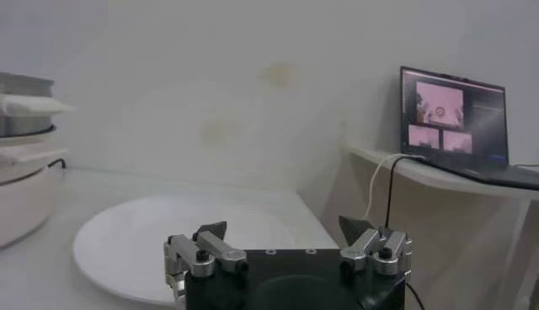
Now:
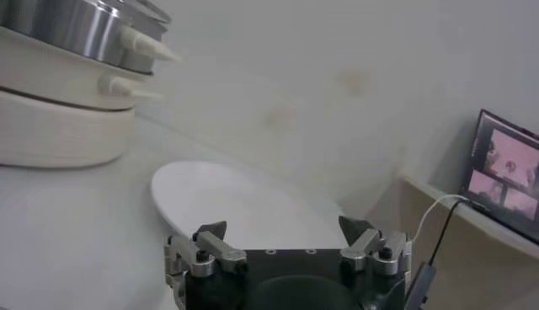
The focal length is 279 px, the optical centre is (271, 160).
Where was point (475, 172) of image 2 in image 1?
[410, 126]
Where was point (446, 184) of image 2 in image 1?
[389, 144]
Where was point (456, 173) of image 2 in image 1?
[397, 131]
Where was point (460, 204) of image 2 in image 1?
[398, 162]
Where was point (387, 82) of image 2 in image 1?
[307, 67]
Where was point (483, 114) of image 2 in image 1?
[404, 71]
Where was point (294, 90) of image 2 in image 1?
[221, 99]
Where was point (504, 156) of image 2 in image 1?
[432, 104]
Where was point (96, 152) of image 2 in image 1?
[7, 228]
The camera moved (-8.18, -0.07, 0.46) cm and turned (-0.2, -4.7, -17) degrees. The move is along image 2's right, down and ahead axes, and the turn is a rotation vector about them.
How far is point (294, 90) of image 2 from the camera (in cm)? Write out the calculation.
Match in image 1: (221, 99)
Lens distortion: small
Without the rotation = (221, 99) rotated by (0.2, 4.7, 17) degrees = (264, 90)
Disparity in x = 264 - 294 = -30 px
Pixels from centre = 264 - 271 = -7 px
Depth = (focal length × move right - pixels from centre × move ahead) / disparity = (279 × (-8.18) - (-7) × 0.46) / (-30) = (-2282.22 - (-3.22)) / (-30) = -2279 / (-30) = 76.0 cm
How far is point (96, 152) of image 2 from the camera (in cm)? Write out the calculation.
Match in image 1: (7, 228)
Lens distortion: small
Without the rotation = (7, 228) rotated by (0.2, 4.7, 17) degrees = (40, 151)
Disparity in x = 40 - 96 = -56 px
Pixels from centre = 40 - 271 = -231 px
Depth = (focal length × move right - pixels from centre × move ahead) / disparity = (279 × (-8.18) - (-231) × 0.46) / (-56) = (-2282.22 - (-106.26)) / (-56) = -2175.96 / (-56) = 38.9 cm
